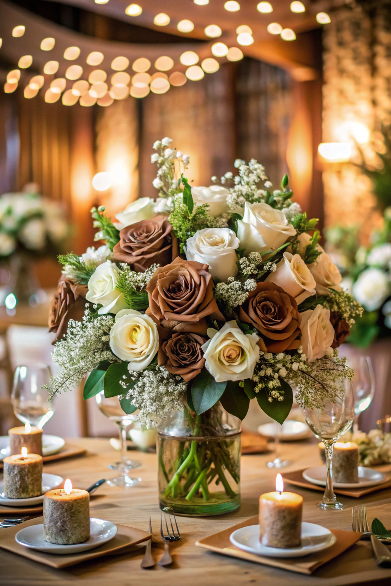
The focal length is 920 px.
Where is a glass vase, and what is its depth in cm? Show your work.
Pixel: (200, 462)
Edges: (199, 515), (202, 414)
Apparent span = sqrt((202 - 199)^2 + (515 - 414)^2) = 101 px
True span ≈ 15.0 cm
Depth = focal length * true span / apparent span = 920 * 15.0 / 101 = 136.6 cm
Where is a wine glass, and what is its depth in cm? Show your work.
Pixel: (332, 431)
Edges: (325, 509), (337, 380)
Apparent span = sqrt((337 - 325)^2 + (509 - 380)^2) = 130 px
True span ≈ 19.0 cm
Depth = focal length * true span / apparent span = 920 * 19.0 / 130 = 134.5 cm
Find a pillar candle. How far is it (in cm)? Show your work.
Pixel: (280, 517)
Edges: (279, 474), (281, 547)
Apparent span = sqrt((281 - 279)^2 + (547 - 474)^2) = 73 px
True span ≈ 9.0 cm
Depth = focal length * true span / apparent span = 920 * 9.0 / 73 = 113.4 cm
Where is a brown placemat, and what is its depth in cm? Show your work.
Pixel: (275, 562)
Edges: (196, 544), (349, 547)
Apparent span = sqrt((349 - 196)^2 + (547 - 544)^2) = 153 px
True span ≈ 19.2 cm
Depth = focal length * true span / apparent span = 920 * 19.2 / 153 = 115.5 cm
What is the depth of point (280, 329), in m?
1.255
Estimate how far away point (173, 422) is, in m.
1.353
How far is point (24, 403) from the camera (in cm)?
156.9
